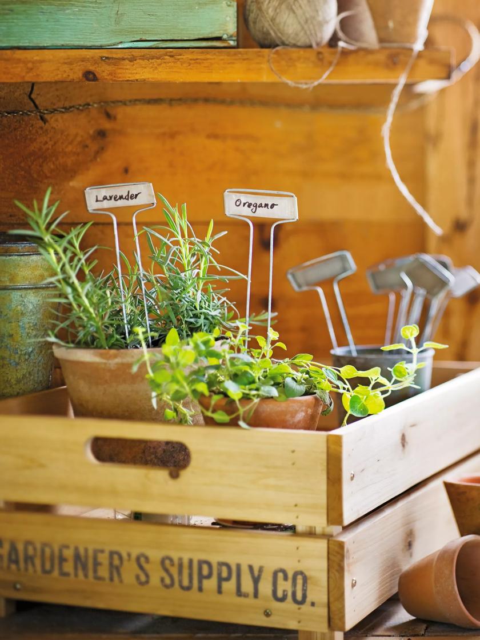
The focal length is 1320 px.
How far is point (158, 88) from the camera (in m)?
1.593
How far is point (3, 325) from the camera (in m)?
1.339
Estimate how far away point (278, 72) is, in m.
1.412
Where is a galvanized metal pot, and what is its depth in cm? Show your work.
Pixel: (384, 364)
Edge pixels: (332, 360), (430, 377)
Apparent size = sqrt((430 - 332)^2 + (377 - 360)^2) = 99 px
True size: about 10.4 cm
Depth = focal length * true size / apparent size = 1320 * 10.4 / 99 = 138.7 cm
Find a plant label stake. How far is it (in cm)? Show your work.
Pixel: (117, 200)
Edge pixels: (118, 185), (150, 346)
Apparent size = sqrt((150 - 118)^2 + (346 - 185)^2) = 164 px
True size: about 15.5 cm
Depth = focal length * true size / apparent size = 1320 * 15.5 / 164 = 124.8 cm
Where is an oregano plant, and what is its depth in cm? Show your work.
Pixel: (266, 376)
Edge pixels: (148, 373), (414, 378)
Apparent size = sqrt((414 - 148)^2 + (378 - 373)^2) = 266 px
True size: about 23.6 cm
Depth = focal length * true size / apparent size = 1320 * 23.6 / 266 = 117.1 cm
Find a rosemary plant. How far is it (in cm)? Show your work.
Pixel: (103, 298)
Edge pixels: (12, 231), (260, 319)
Apparent size = sqrt((260 - 12)^2 + (319 - 231)^2) = 263 px
True size: about 25.4 cm
Depth = focal length * true size / apparent size = 1320 * 25.4 / 263 = 127.5 cm
